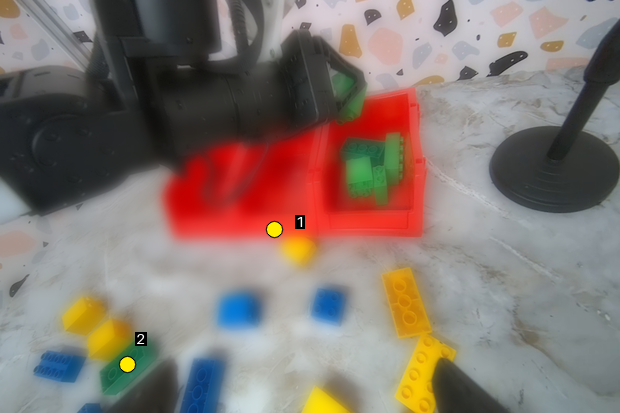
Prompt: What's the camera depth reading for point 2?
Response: 33.3 cm

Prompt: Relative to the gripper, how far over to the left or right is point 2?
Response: left by 22.7 cm

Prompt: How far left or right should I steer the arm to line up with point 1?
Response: left by 3.9 cm

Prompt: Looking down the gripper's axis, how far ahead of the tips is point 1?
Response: 24.8 cm

